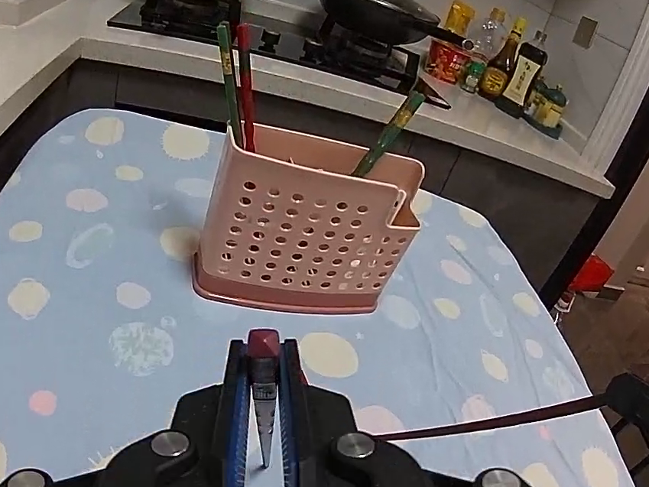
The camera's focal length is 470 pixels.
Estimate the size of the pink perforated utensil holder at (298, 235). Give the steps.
True size: about 15.8 cm
Edge pixels: (291, 311), (329, 139)
Size in the image = sqrt((329 - 291)^2 + (311 - 139)^2) = 176 px
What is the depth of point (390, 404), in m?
0.365
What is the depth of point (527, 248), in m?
1.114
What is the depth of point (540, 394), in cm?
41.6
